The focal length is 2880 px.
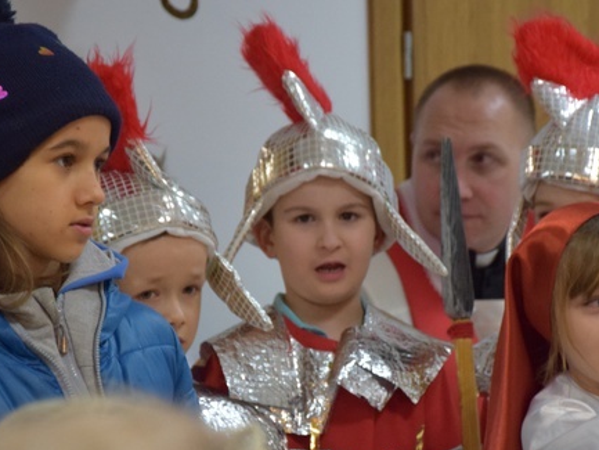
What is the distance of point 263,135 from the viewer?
23.3ft

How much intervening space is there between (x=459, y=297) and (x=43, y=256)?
141cm

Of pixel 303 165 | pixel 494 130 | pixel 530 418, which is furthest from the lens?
pixel 494 130

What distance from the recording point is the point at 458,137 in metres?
6.05

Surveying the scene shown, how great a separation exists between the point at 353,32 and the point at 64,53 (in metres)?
3.81

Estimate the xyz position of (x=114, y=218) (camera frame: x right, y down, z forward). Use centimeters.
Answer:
(-29, -1, 455)

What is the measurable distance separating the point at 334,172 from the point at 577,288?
0.77m

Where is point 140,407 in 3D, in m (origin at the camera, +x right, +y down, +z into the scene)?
(-0.06, 0.07, 1.10)

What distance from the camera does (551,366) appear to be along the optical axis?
13.7 feet

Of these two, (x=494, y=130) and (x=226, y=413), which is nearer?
(x=226, y=413)

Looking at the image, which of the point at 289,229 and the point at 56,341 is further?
the point at 289,229

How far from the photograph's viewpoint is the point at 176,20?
22.8 feet

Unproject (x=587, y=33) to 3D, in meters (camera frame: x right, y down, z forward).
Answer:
(0.80, -0.53, 7.97)

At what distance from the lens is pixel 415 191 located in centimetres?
614

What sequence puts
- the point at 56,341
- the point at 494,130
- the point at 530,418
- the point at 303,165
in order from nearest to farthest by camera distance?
the point at 56,341
the point at 530,418
the point at 303,165
the point at 494,130

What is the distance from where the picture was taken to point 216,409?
4494 mm

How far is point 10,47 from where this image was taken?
348 centimetres

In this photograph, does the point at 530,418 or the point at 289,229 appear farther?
the point at 289,229

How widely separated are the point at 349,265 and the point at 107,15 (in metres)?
2.16

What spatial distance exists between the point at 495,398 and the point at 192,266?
2.01 feet

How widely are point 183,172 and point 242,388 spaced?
2.54 m

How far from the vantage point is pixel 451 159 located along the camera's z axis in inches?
197

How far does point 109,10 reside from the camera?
22.2 ft
